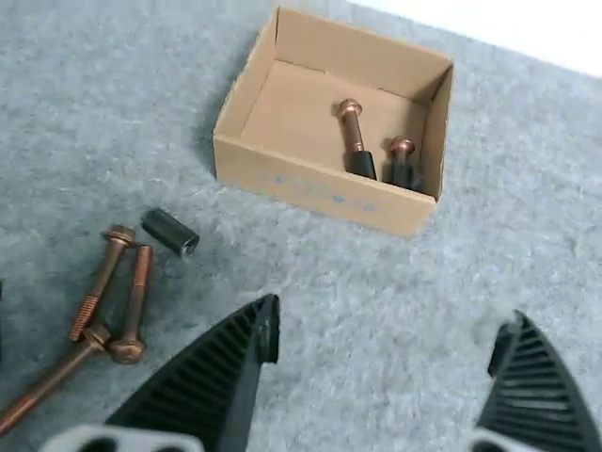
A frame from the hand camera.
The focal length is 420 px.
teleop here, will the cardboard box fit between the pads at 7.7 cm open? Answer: No.
